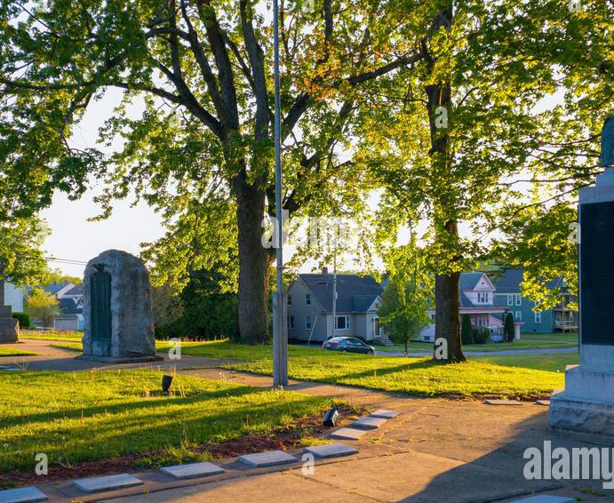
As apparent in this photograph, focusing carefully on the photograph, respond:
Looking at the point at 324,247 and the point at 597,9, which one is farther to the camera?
the point at 324,247

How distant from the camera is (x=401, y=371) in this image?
17.4 m

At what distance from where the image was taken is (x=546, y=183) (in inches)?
602

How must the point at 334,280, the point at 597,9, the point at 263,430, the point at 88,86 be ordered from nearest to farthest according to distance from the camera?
1. the point at 263,430
2. the point at 597,9
3. the point at 88,86
4. the point at 334,280

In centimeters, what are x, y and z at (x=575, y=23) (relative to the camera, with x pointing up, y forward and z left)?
(409, 1248, -483)

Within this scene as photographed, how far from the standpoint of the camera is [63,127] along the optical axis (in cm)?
1730

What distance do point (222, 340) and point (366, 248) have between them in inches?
259

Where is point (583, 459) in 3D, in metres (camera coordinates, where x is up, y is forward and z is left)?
(-2.49, 8.13, -3.32)

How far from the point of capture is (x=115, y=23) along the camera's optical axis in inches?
665

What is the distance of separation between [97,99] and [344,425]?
39.5 ft

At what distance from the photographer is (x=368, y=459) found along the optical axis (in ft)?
26.8

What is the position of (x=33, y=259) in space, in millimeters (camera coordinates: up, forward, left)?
(-306, 23647, 9418)

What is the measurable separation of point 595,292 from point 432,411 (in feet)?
11.4

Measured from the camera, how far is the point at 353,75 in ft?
70.1

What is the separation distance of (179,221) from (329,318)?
43.9m

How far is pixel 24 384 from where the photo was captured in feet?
42.9

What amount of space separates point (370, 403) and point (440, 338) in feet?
31.9

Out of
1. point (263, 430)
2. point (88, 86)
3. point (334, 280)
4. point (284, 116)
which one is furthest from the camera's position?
point (334, 280)

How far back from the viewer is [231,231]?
25.7 m

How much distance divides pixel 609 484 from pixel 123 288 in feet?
46.2

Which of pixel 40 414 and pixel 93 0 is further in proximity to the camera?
pixel 93 0

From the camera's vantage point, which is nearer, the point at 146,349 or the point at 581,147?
the point at 581,147

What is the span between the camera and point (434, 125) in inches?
731
